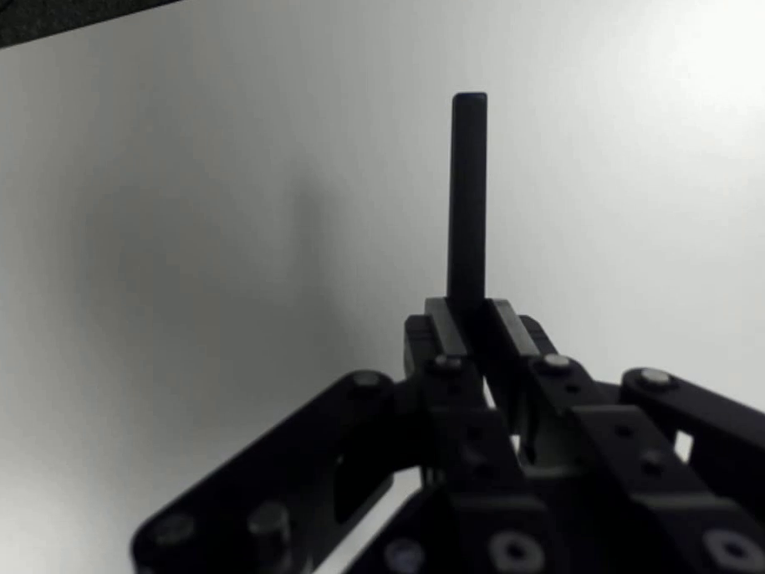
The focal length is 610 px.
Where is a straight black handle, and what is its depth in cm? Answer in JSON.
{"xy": [469, 194], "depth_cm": 17.1}
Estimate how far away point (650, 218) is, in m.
0.283
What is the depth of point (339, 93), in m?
0.294
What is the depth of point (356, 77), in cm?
29.1
